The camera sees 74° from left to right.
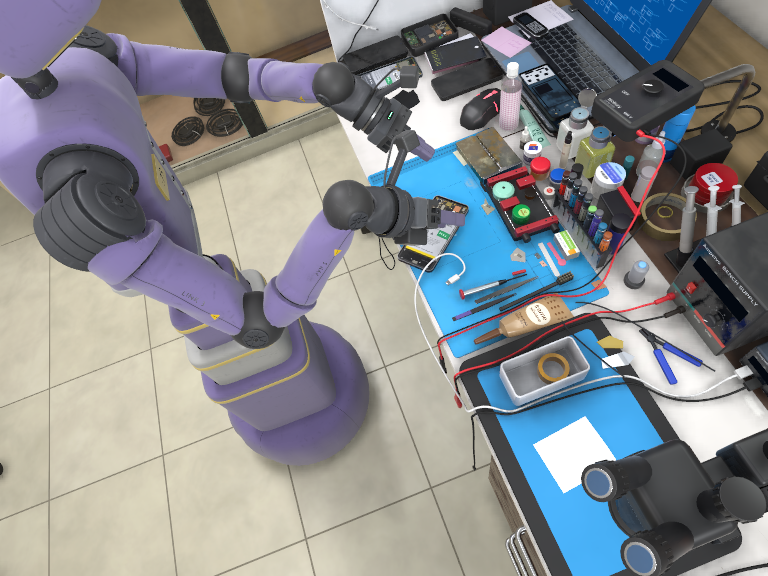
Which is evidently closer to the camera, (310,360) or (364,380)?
(310,360)

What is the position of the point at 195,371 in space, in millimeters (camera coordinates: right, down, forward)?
(-668, 296, 1789)

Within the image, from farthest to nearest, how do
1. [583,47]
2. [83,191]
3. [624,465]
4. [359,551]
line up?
[359,551]
[583,47]
[83,191]
[624,465]

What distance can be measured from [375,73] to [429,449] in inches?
42.02

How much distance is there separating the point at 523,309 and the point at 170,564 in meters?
1.332

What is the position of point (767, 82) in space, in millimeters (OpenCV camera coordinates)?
(774, -415, 1020)

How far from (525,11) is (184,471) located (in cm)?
164.4

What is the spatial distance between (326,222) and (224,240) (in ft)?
5.042

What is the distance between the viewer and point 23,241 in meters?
2.238

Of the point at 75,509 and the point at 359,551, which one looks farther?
the point at 75,509

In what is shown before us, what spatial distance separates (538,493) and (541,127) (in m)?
0.721

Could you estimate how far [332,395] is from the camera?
1422mm

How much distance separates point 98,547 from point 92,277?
1.041m

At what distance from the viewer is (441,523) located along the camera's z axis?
1431 mm

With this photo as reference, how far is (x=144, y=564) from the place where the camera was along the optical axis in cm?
150.3

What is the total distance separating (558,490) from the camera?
2.334ft

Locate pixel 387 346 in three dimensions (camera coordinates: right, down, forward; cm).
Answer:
(1.2, 19.9, 171.9)

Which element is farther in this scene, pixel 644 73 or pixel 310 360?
pixel 310 360

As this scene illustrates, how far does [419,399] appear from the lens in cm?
161.4

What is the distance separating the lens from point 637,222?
912 millimetres

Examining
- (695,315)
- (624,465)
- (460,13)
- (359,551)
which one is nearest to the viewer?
(624,465)

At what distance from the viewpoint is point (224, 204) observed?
2.156 m

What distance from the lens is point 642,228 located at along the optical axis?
0.901m
